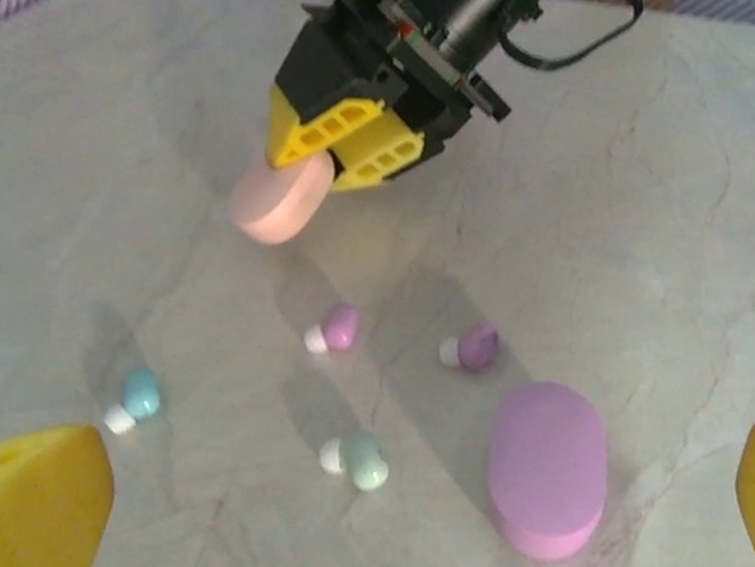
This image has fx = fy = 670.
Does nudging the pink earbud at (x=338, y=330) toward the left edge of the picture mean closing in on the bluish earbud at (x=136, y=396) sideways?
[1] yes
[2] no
1
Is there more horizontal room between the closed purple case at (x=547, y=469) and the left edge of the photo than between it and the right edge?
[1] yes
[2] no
1
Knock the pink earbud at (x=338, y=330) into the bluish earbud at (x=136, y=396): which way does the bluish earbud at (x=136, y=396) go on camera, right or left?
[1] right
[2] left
2
